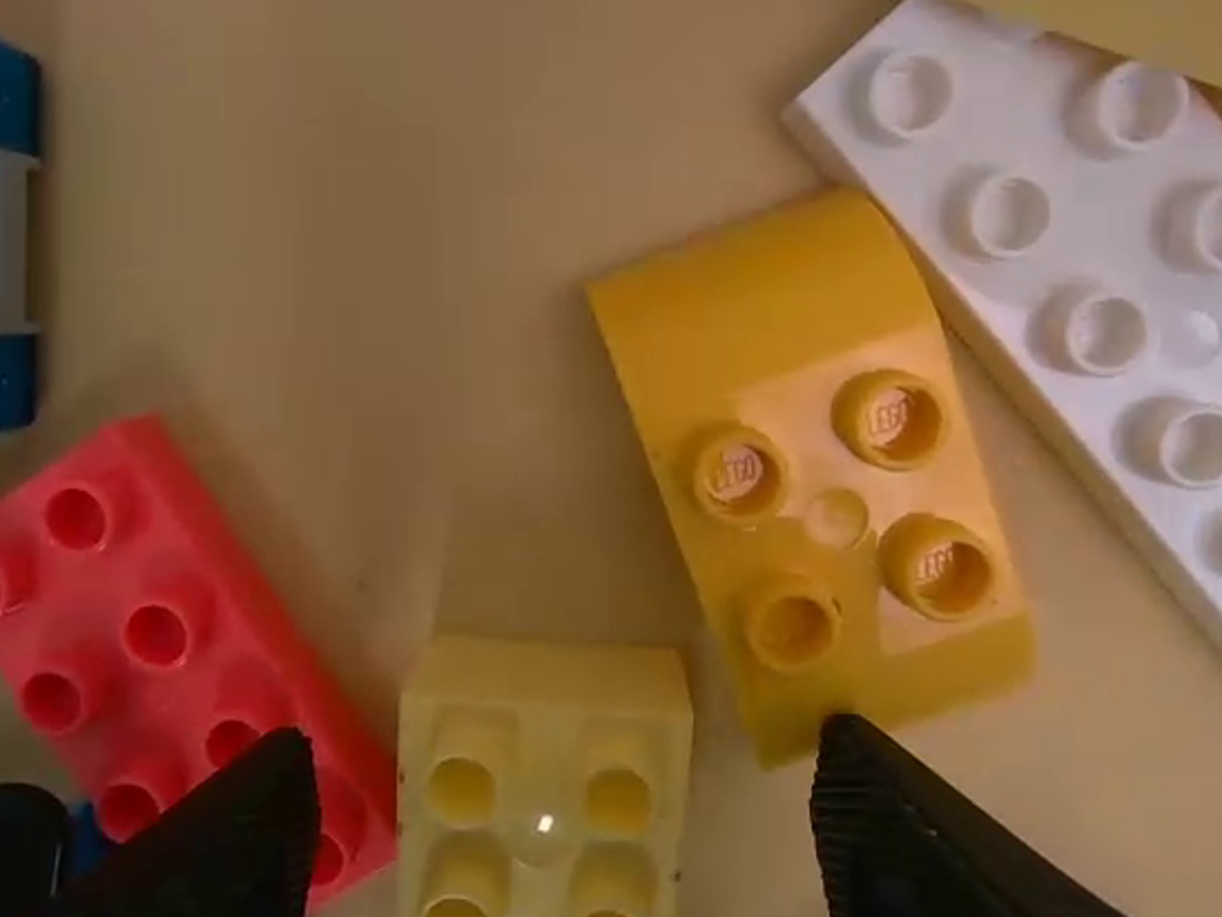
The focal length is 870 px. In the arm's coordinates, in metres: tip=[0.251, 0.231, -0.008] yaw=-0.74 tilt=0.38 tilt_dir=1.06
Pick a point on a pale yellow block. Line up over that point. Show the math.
Pale yellow block: pixel (542, 804)
Going straight down, the gripper lands at: (568, 767)
Error right in the image ≈ -0.003 m
Error up in the image ≈ -0.004 m
Image right, in the arm's axes = (cos(yaw), sin(yaw)) = (cos(-0.74), sin(-0.74)) = (0.738, -0.674)
Image up, in the arm's axes = (-sin(yaw), cos(yaw)) = (0.674, 0.738)
Move = error right × image right + error up × image up = -0.003 × (0.738, -0.674) + (-0.004) × (0.674, 0.738) = (-0.005, -0.001) m
Goal = tip + move = (0.251, 0.231) + (-0.005, -0.001) = (0.246, 0.230) m
Length of the move = √((-0.005)² + (-0.001)²) = 0.005 m
Lined up before moving (within 0.02 m)? 0.005 < 0.02, so yes
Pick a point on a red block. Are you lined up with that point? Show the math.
Red block: pixel (166, 625)
Going straight down, the gripper lands at: (568, 767)
Error right in the image ≈ -0.050 m
Error up in the image ≈ 0.013 m
Image right, in the arm's axes = (cos(yaw), sin(yaw)) = (cos(-0.74), sin(-0.74)) = (0.738, -0.674)
Image up, in the arm's axes = (-sin(yaw), cos(yaw)) = (0.674, 0.738)
Move = error right × image right + error up × image up = -0.050 × (0.738, -0.674) + 0.013 × (0.674, 0.738) = (-0.028, 0.043) m
Goal = tip + move = (0.251, 0.231) + (-0.028, 0.043) = (0.223, 0.274) m
Length of the move = √((-0.028)² + 0.043²) = 0.051 m
Lined up (within 0.02 m)? 0.051 ≥ 0.02, so no
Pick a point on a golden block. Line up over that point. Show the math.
Golden block: pixel (812, 469)
Going straight down, the gripper lands at: (568, 767)
Error right in the image ≈ 0.026 m
Error up in the image ≈ 0.033 m
Image right, in the arm's axes = (cos(yaw), sin(yaw)) = (cos(-0.74), sin(-0.74)) = (0.738, -0.674)
Image up, in the arm's axes = (-sin(yaw), cos(yaw)) = (0.674, 0.738)
Move = error right × image right + error up × image up = 0.026 × (0.738, -0.674) + 0.033 × (0.674, 0.738) = (0.041, 0.007) m
Goal = tip + move = (0.251, 0.231) + (0.041, 0.007) = (0.292, 0.238) m
Length of the move = √(0.041² + 0.007²) = 0.042 m
Lined up before moving (within 0.02 m)? 0.042 ≥ 0.02, so no
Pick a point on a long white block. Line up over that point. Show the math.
Long white block: pixel (1080, 268)
Going straight down, the gripper lands at: (568, 767)
Error right in the image ≈ 0.057 m
Error up in the image ≈ 0.055 m
Image right, in the arm's axes = (cos(yaw), sin(yaw)) = (cos(-0.74), sin(-0.74)) = (0.738, -0.674)
Image up, in the arm's axes = (-sin(yaw), cos(yaw)) = (0.674, 0.738)
Move = error right × image right + error up × image up = 0.057 × (0.738, -0.674) + 0.055 × (0.674, 0.738) = (0.079, 0.002) m
Goal = tip + move = (0.251, 0.231) + (0.079, 0.002) = (0.330, 0.233) m
Length of the move = √(0.079² + 0.002²) = 0.079 m
Lined up before moving (within 0.02 m)? 0.079 ≥ 0.02, so no
